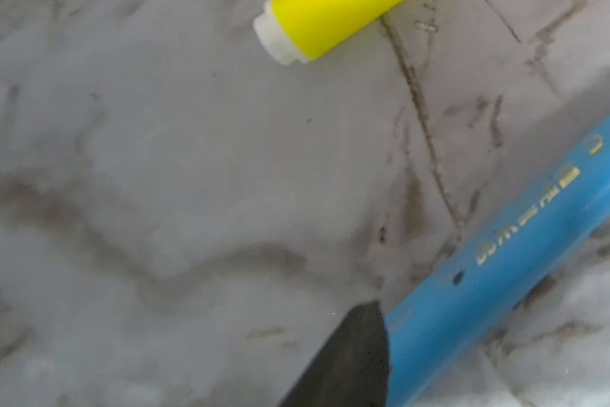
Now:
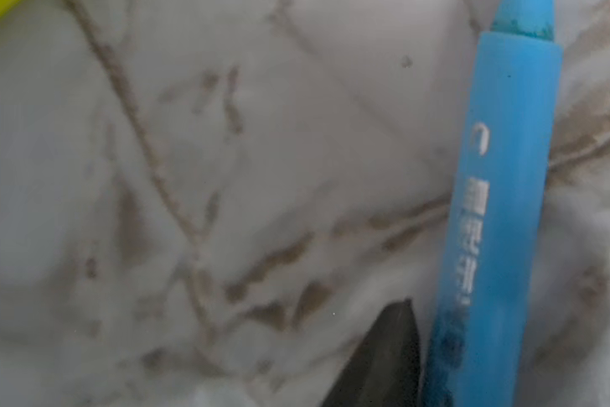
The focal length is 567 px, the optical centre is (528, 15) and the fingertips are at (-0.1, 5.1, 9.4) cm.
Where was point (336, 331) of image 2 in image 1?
[557, 315]
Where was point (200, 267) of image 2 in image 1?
[460, 246]
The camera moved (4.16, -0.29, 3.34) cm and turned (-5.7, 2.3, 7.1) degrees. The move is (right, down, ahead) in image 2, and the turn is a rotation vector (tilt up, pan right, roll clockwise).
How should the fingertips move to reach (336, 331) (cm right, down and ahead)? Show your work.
In image 1: (557, 315)
Lens distortion: small
Without the rotation = (557, 315) rotated by (5.7, -2.3, -7.1) degrees = (565, 242)
Parallax in x = 565 - 336 = 229 px
Pixels from centre = 565 - 528 = 37 px
Depth = (focal length * move right - pixels from centre * move ahead) / parallax = (567 * 4.16 - 37 * 3.34) / 229 = (2358.72 - 123.58) / 229 = 2235.14 / 229 = 9.8 cm
Right of the camera ≈ -3.3 cm
Down from the camera ≈ 5.1 cm
Offset = (right, down, depth) - fingertips = (-3.3, 5.1, 9.8) - (-0.1, 5.1, 9.4) = (-3.2, 0.0, 0.4) cm
Would the fingertips close on that exact spot? maybe
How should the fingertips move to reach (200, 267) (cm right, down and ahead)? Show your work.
In image 1: (460, 246)
Lens distortion: small
Without the rotation = (460, 246) rotated by (5.7, -2.3, -7.1) degrees = (464, 191)
Parallax in x = 464 - 200 = 264 px
Pixels from centre = 464 - 528 = -64 px
Depth = (focal length * move right - pixels from centre * move ahead) / parallax = (567 * 4.16 - (-64) * 3.34) / 264 = (2358.72 - (-213.76)) / 264 = 2572.48 / 264 = 9.7 cm
Right of the camera ≈ -5.6 cm
Down from the camera ≈ 4.0 cm
Offset = (right, down, depth) - fingertips = (-5.6, 4.0, 9.7) - (-0.1, 5.1, 9.4) = (-5.5, -1.1, 0.3) cm
Would the fingertips close on that exact spot? no
